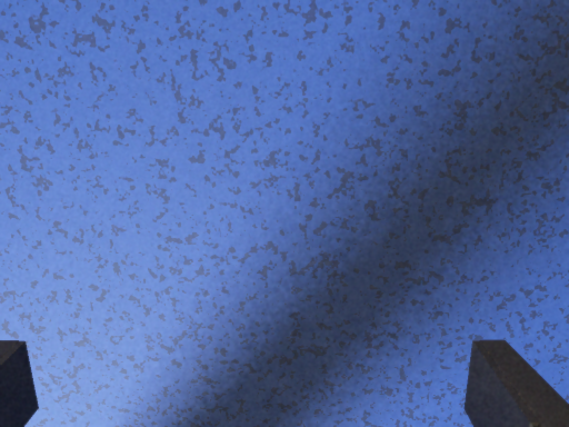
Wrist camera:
**What is the range offset of pixel (551, 288) behind pixel (279, 0) in centimeters?**
Around 3.7 centimeters.

**Distance, pixel (279, 0) to pixel (431, 172) in centimeters?**
Around 10.1 centimeters.

**What's the z-distance of pixel (561, 284) from the camera in centimeters?**
Around 21.9 centimeters.

